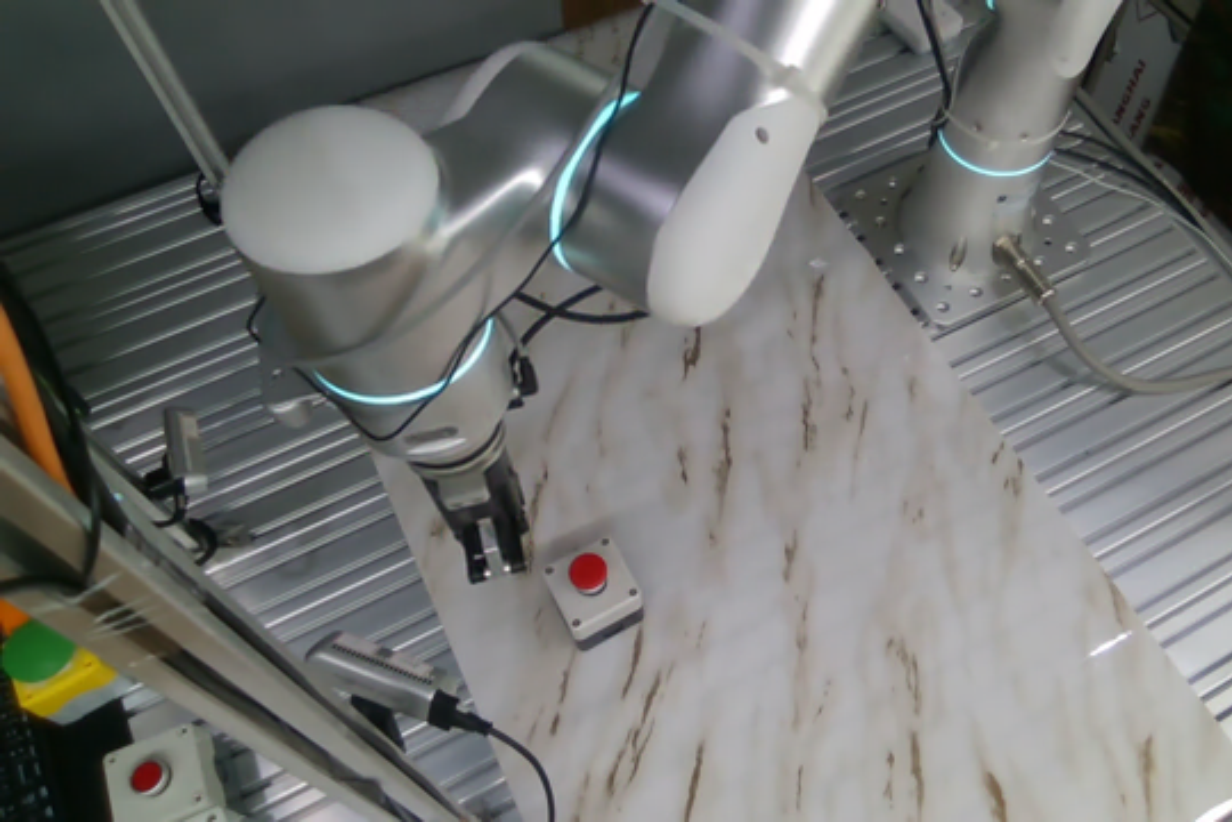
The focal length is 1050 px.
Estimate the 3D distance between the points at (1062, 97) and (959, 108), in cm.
9.9
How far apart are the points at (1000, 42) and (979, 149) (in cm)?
12.5
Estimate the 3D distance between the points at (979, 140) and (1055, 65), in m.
0.117
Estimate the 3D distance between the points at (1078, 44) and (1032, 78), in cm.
5.4
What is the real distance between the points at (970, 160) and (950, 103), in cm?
6.2
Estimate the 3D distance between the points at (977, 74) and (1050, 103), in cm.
7.6
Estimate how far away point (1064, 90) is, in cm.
100.6
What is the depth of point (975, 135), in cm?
105.9
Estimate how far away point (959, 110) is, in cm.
105.6
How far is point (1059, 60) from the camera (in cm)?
95.5
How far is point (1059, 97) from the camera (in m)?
1.012
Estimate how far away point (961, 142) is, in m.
1.079
